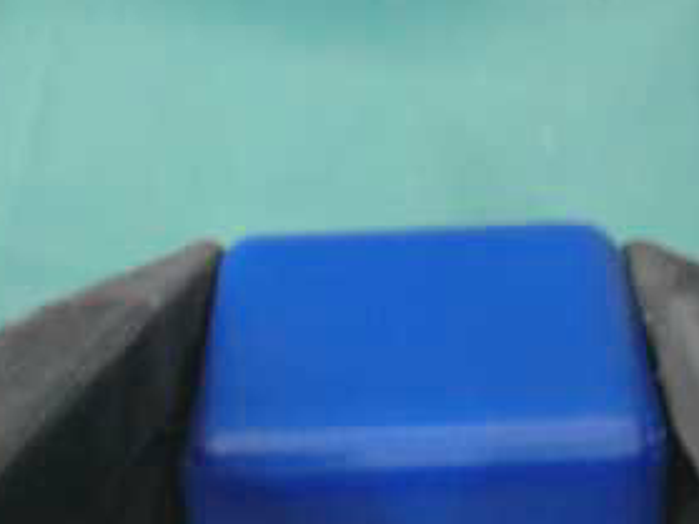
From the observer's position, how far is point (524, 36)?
1.903 feet

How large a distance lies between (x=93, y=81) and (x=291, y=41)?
7.0 cm

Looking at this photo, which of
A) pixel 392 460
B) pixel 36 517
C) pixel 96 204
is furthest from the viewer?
pixel 96 204

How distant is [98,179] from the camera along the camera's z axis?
0.520 m

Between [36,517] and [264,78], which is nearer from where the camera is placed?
[36,517]

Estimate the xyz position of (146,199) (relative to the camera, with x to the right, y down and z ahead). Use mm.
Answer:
(-64, -20, 518)

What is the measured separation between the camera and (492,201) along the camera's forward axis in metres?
0.536

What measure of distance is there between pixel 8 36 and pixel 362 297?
0.432 m

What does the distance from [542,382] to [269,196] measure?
401mm

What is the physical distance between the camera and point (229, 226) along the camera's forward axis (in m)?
0.517

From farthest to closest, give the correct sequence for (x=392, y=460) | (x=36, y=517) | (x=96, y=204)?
(x=96, y=204), (x=392, y=460), (x=36, y=517)

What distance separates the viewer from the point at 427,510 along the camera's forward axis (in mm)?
125

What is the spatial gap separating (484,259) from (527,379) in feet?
0.059

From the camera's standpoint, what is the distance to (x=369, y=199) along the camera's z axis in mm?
530

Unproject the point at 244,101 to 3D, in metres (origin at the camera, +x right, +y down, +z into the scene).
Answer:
(-0.035, -0.054, 0.547)

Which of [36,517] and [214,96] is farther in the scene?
[214,96]

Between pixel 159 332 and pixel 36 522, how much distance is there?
2.8cm

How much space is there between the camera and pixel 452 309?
0.451 ft

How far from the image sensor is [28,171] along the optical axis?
0.518 m

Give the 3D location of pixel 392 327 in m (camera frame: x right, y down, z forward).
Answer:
(0.004, 0.005, 0.136)

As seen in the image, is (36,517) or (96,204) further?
(96,204)

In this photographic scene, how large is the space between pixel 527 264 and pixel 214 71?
1.379 ft

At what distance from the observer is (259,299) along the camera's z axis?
0.142m
